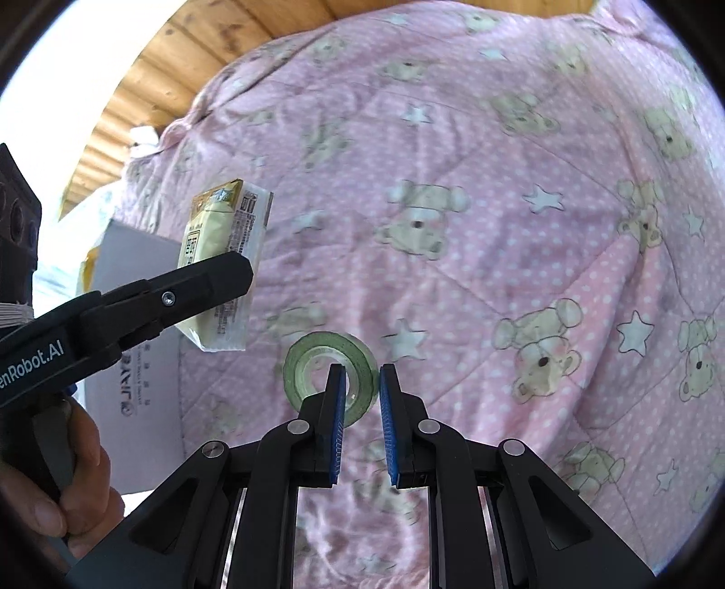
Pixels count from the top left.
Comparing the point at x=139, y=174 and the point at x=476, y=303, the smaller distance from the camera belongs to the point at x=476, y=303.
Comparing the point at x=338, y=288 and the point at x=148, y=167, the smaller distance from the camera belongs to the point at x=338, y=288.
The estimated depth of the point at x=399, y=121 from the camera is 20.0 cm.
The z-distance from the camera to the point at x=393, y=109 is 20.5 cm.
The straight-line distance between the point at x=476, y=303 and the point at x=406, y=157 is 12.2 cm.
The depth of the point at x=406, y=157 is 19.3 cm.
